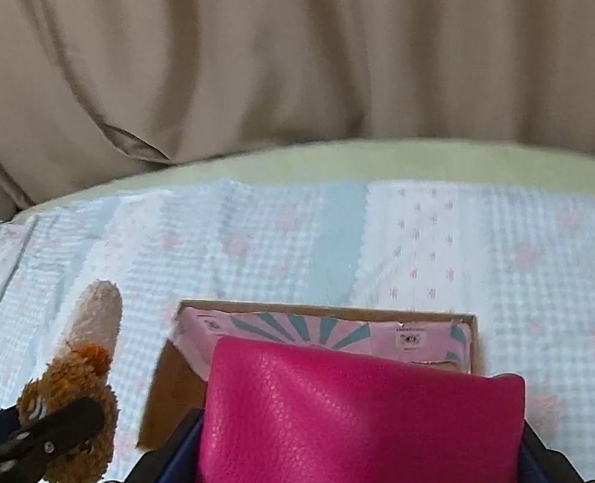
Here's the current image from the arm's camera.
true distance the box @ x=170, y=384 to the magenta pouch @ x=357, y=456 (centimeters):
33.4
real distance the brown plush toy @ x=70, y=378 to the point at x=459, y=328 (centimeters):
29.4
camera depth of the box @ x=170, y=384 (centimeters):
35.9
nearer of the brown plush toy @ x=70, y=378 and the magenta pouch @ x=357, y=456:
magenta pouch
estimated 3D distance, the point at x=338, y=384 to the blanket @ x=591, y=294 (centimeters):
43.8
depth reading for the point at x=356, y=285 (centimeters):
45.7
